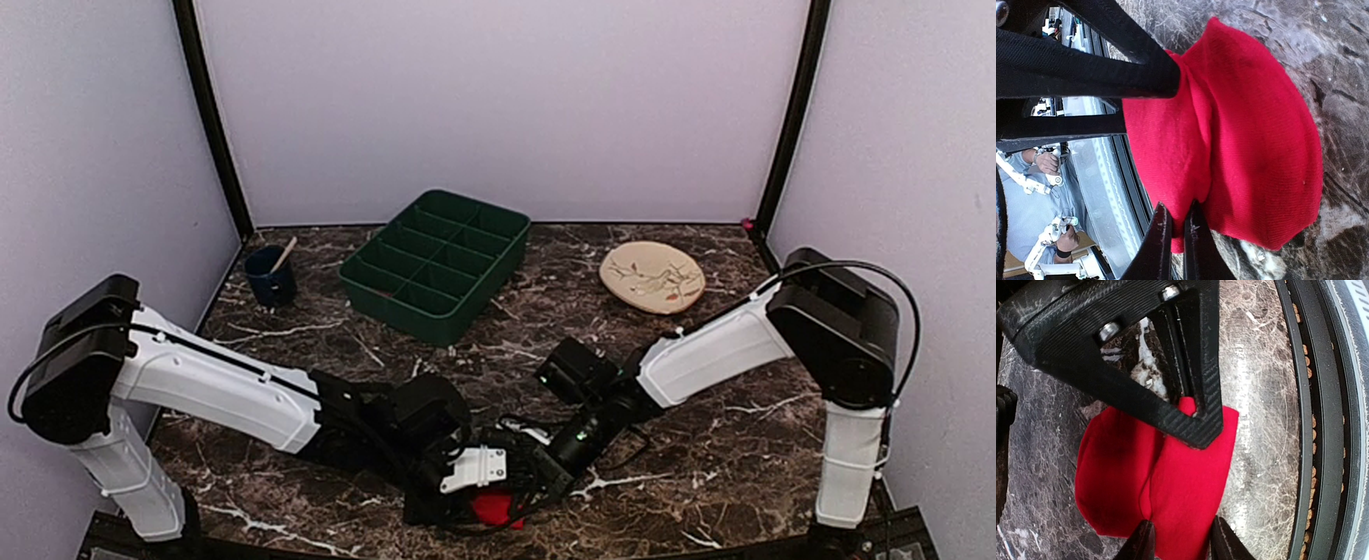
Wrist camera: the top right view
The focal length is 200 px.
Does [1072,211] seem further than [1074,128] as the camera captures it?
Yes

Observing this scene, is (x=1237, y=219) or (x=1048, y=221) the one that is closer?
(x=1237, y=219)

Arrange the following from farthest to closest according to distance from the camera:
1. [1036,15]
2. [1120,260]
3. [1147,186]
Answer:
[1120,260]
[1147,186]
[1036,15]

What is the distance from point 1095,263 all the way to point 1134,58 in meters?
0.949

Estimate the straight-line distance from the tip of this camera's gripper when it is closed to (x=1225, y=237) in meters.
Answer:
0.027

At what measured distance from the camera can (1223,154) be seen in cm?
7.1

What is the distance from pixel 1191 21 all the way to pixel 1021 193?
3.381ft

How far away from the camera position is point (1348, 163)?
4.0 cm

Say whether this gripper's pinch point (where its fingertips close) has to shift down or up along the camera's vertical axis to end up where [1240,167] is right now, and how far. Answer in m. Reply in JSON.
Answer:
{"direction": "up", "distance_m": 0.021}

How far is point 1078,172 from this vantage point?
0.524 metres

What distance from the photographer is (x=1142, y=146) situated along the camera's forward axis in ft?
0.263

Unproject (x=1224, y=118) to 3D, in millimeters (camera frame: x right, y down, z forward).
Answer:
(17, -8, 68)

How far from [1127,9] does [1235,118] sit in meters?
0.118

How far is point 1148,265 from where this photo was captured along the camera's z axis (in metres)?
0.044

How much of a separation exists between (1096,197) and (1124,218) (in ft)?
0.511

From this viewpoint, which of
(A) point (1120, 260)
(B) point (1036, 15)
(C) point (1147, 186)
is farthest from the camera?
(A) point (1120, 260)

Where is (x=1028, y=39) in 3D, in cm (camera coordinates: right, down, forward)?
(-3.8, -2.6, 3.7)

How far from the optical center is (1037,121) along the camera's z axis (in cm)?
7.4

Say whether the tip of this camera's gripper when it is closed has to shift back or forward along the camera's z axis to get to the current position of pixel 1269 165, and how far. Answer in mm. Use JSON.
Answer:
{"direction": "back", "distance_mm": 24}

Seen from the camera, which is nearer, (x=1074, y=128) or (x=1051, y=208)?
(x=1074, y=128)

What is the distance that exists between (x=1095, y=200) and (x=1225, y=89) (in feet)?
1.180

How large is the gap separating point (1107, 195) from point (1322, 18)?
0.268 m

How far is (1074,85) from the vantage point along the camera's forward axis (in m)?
0.047

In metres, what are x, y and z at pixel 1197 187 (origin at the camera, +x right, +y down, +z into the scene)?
(0.008, 0.018, 0.075)

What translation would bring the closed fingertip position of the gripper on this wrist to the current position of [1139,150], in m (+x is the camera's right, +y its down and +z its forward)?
(-0.016, -0.026, 0.001)

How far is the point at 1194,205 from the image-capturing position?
0.071 meters

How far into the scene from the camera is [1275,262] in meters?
0.063
